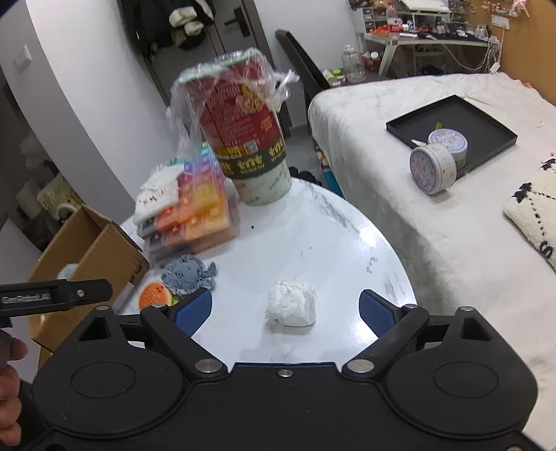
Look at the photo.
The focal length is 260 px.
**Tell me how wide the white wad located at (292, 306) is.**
The real width of the white wad located at (292, 306) is roughly 46 mm.

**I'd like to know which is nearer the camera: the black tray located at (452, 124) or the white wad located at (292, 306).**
Of the black tray located at (452, 124) and the white wad located at (292, 306), the camera is closer to the white wad.

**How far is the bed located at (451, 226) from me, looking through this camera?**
From the viewpoint of this photo, the bed located at (451, 226) is 550 mm away.

